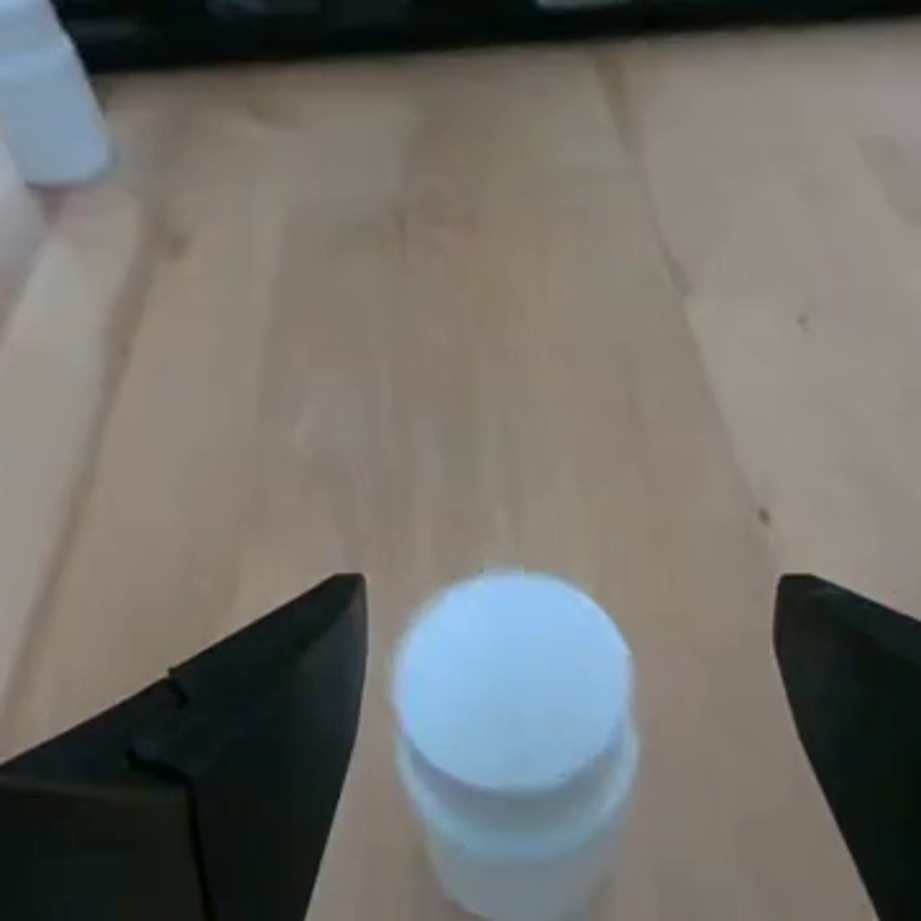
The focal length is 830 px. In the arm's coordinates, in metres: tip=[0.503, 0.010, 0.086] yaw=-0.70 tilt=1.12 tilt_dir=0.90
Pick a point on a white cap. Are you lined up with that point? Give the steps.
White cap: at (515, 656)
Spot straight below the gripper: (565, 671)
Offset right in the picture: about -0.008 m
Offset up in the picture: about 0.003 m
Picture right, in the arm's axes = (cos(yaw), sin(yaw)) = (cos(-0.70), sin(-0.70)) = (0.765, -0.644)
Picture up, in the arm's axes = (-sin(yaw), cos(yaw)) = (0.644, 0.765)
Move = offset right * picture right + offset up * picture up = -0.008 * (0.765, -0.644) + 0.003 * (0.644, 0.765) = (-0.004, 0.007) m
New position = tip + move = (0.503, 0.010) + (-0.004, 0.007) = (0.499, 0.017) m
Distance to move = sqrt((-0.004)^2 + 0.007^2) = 0.008 m
Lined up (within 0.02 m)? 0.008 < 0.02, so yes
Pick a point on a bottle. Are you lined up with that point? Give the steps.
Bottle: at (19, 55)
Spot straight below the gripper: (565, 671)
Offset right in the picture: about -0.188 m
Offset up in the picture: about 0.262 m
Picture right, in the arm's axes = (cos(yaw), sin(yaw)) = (cos(-0.70), sin(-0.70)) = (0.765, -0.644)
Picture up, in the arm's axes = (-sin(yaw), cos(yaw)) = (0.644, 0.765)
Move = offset right * picture right + offset up * picture up = -0.188 * (0.765, -0.644) + 0.262 * (0.644, 0.765) = (0.025, 0.322) m
New position = tip + move = (0.503, 0.010) + (0.025, 0.322) = (0.528, 0.332) m
Distance to move = sqrt(0.025^2 + 0.322^2) = 0.323 m
Lined up (within 0.02 m)? 0.323 >= 0.02, so no
